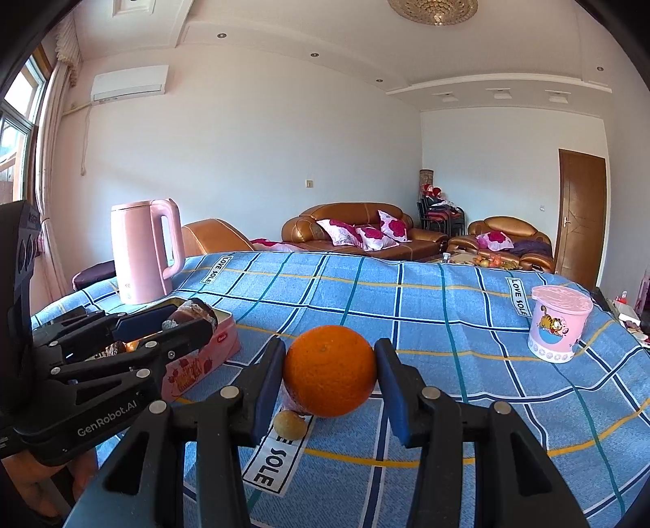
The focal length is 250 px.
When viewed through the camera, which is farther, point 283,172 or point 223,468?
point 283,172

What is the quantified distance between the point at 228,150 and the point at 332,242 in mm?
1435

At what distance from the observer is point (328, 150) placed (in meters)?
2.838

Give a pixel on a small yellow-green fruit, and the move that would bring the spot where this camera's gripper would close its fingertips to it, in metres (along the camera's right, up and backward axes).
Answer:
[289,424], offset (-0.031, -0.076, -0.040)

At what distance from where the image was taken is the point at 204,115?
185.2cm

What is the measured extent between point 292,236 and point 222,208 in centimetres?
78.5

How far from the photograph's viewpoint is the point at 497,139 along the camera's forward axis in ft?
9.425

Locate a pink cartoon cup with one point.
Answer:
(558, 327)

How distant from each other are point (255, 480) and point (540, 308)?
36.4cm

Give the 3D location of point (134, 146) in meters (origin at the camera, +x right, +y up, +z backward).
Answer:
(-1.781, 1.228, -1.521)

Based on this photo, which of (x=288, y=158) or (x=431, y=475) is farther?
(x=288, y=158)

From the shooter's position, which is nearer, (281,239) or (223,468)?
(223,468)

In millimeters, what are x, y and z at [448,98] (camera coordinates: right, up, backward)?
(1985, 2987, -2950)

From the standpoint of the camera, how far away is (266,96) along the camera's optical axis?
2.163m

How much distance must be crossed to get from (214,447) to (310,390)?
0.176ft

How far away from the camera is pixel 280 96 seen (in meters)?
2.257

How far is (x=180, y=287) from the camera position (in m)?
0.496

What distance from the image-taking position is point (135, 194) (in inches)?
65.86

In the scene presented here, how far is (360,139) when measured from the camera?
309.1 centimetres
